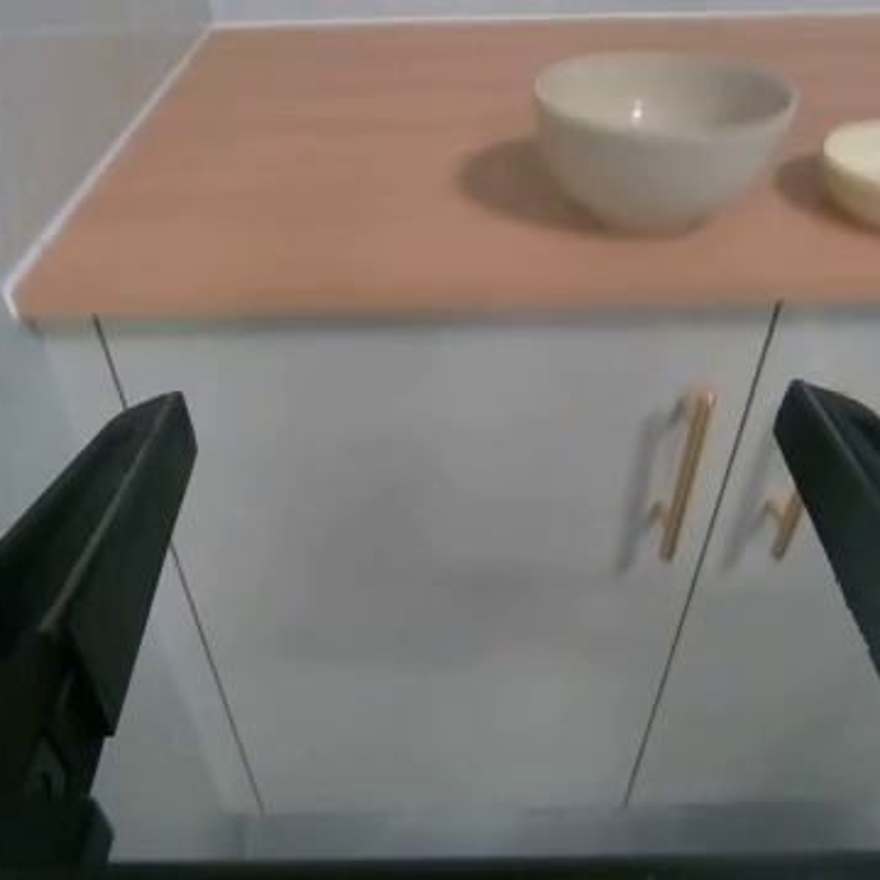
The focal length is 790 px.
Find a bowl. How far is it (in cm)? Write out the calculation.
Location: (653, 160)
Endpoints: (541, 143), (778, 143)
Apparent size = 778 - 541 = 237 px
Actual size ~ 12.4 cm
Depth = focal length * actual size / apparent size = 790 * 12.4 / 237 = 41.3 cm
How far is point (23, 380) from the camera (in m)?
0.44
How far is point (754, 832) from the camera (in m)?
0.94
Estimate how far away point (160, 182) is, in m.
0.53
